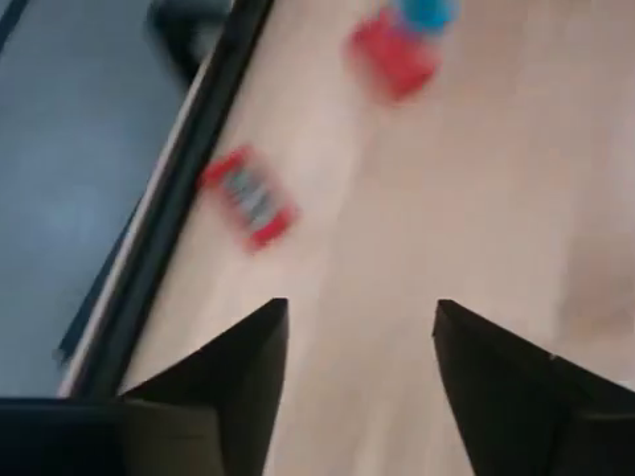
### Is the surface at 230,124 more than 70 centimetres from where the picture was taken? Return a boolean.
False

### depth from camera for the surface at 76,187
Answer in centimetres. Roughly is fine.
127 centimetres from the camera.

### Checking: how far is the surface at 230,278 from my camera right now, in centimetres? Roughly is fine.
I'd say 27 centimetres.

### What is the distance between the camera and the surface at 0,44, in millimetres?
It's 1450 millimetres away.

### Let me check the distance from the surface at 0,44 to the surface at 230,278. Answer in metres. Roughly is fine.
approx 1.70 metres

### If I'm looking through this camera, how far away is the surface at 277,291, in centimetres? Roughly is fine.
The surface at 277,291 sits about 27 centimetres away.

